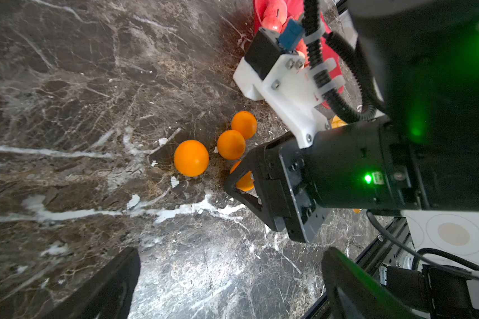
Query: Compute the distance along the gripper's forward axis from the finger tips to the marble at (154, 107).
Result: 0.126 metres
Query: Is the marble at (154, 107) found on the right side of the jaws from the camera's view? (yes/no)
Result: no
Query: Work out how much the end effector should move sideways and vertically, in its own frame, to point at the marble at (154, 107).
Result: left: 0.076 metres, up: 0.039 metres
